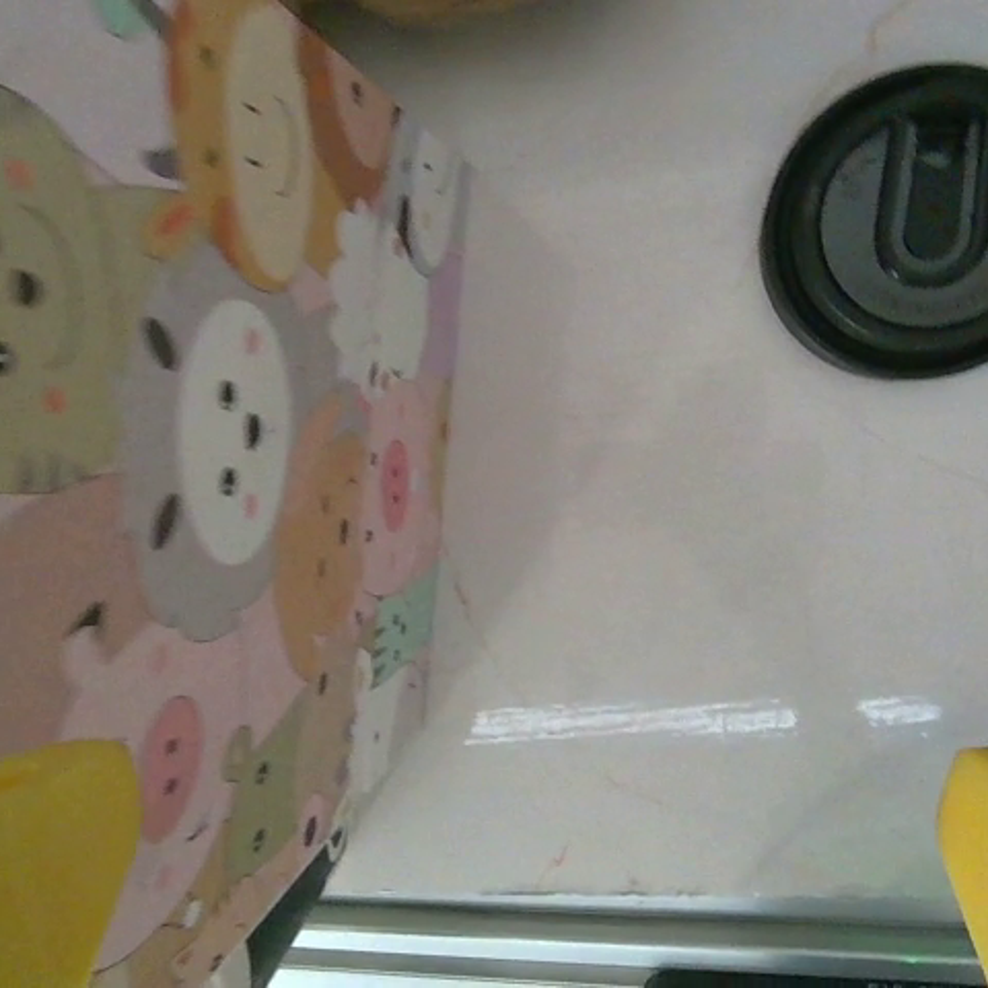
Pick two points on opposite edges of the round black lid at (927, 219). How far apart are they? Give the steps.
Actual size ≈ 8.5 cm
Opposite edges: (927, 66), (927, 375)
Size in the image = 375 - 66 = 309 px
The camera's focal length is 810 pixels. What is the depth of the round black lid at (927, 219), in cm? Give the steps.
Distance from the camera = focal length × actual size / size in the image = 810 × 8.5 / 309 = 22.3 cm
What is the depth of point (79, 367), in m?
0.13
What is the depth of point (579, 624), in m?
0.29
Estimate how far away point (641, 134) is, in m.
0.26
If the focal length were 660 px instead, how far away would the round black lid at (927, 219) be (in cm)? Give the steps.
Distance from the camera = focal length × actual size / size in the image = 660 × 8.5 / 309 = 18.2 cm
